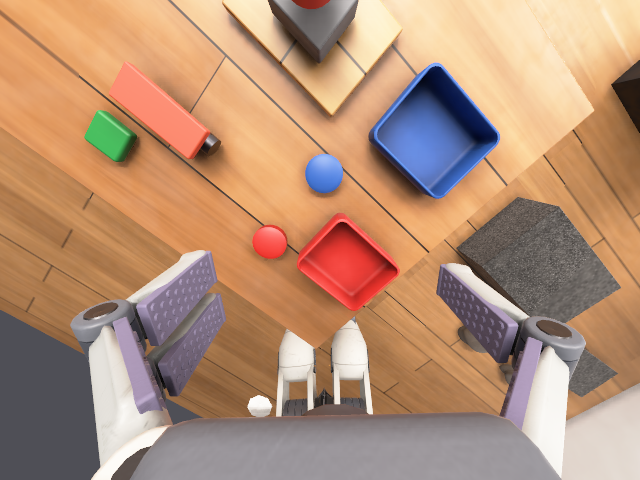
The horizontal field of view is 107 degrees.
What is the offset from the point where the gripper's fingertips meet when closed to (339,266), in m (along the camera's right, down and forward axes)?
(0.023, 0.013, 0.193)

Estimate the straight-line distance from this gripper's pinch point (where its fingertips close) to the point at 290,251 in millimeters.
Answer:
195

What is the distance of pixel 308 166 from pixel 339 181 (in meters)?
0.04

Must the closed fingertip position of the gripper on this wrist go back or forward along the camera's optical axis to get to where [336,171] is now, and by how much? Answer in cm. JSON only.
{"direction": "forward", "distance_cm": 13.9}

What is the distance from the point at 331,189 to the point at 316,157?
0.04m

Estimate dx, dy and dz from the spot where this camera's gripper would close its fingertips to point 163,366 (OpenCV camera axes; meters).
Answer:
(-0.063, 0.024, -0.042)

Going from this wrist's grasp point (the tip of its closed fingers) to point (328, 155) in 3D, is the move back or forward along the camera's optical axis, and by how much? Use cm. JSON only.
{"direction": "forward", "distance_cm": 13.5}

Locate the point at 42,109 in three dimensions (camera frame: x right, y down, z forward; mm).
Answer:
(-308, -145, 262)

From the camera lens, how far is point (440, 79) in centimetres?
23.0

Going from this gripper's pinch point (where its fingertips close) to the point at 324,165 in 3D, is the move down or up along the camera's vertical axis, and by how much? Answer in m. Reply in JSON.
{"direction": "up", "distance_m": 0.108}

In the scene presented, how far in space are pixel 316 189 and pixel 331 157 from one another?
4.0 centimetres

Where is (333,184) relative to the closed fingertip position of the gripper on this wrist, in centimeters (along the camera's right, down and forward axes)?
(1.2, -8.8, 14.4)

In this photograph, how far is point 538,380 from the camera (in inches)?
2.44

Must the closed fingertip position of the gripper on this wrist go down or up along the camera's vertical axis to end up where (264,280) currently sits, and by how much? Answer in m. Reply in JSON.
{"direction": "down", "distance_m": 0.034}

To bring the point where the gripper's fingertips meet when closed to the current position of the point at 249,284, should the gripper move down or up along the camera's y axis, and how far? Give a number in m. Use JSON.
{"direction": "down", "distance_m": 0.040}

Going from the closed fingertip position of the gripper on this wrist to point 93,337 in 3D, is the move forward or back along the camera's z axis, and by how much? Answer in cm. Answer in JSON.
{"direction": "back", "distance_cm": 6.0}

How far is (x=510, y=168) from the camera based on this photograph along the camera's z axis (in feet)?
0.92

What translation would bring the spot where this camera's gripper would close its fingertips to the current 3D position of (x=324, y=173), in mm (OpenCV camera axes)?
(1, -100, 140)

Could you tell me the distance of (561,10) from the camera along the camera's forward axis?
2.741ft

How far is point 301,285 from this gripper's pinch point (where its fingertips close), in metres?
0.21
